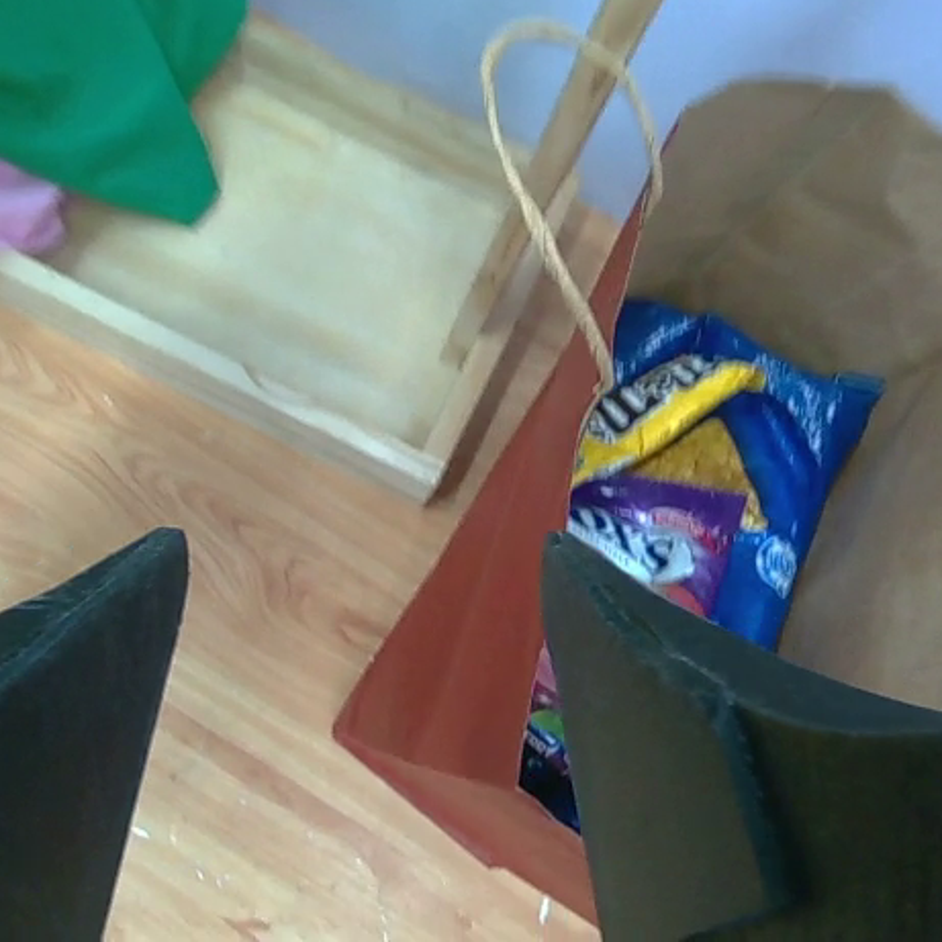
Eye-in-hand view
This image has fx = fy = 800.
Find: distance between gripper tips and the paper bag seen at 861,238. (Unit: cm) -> 30.9
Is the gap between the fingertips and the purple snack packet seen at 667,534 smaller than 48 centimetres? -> yes
